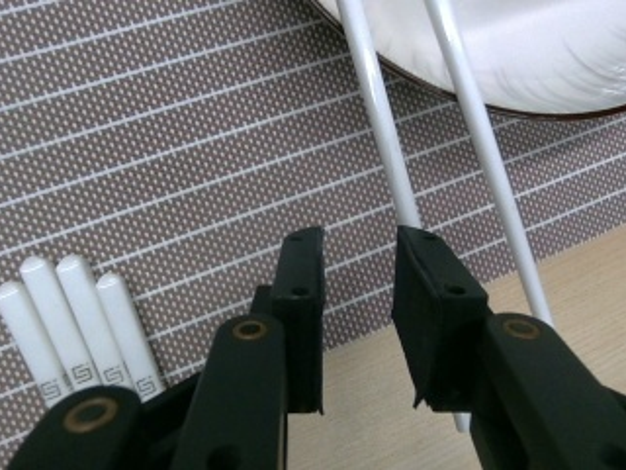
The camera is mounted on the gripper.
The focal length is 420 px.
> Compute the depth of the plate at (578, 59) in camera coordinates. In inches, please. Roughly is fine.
Around 5 inches.
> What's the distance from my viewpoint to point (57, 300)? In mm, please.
About 119 millimeters.
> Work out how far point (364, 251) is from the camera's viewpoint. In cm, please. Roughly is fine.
The depth is 14 centimeters.
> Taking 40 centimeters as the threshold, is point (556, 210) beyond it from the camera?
no
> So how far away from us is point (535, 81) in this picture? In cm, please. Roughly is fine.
13 centimeters or so.
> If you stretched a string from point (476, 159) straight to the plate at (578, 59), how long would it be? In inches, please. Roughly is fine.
Looks like 2 inches.
